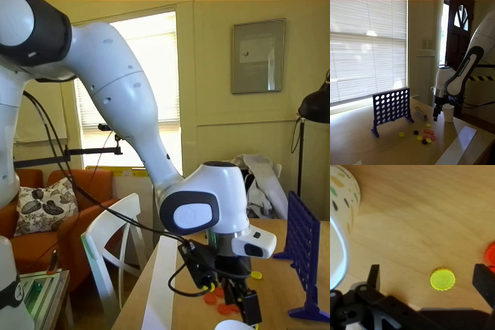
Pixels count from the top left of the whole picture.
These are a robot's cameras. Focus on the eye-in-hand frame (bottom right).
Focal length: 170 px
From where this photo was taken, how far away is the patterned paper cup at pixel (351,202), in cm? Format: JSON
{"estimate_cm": 13.4}
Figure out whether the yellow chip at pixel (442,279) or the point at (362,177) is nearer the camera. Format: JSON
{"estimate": "point at (362,177)"}
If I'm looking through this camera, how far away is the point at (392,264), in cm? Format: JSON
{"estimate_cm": 22.6}
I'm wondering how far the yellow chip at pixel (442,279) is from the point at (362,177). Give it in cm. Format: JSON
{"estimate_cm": 15.6}
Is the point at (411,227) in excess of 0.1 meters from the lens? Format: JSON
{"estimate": true}
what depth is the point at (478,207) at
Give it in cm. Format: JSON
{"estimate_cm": 19.9}
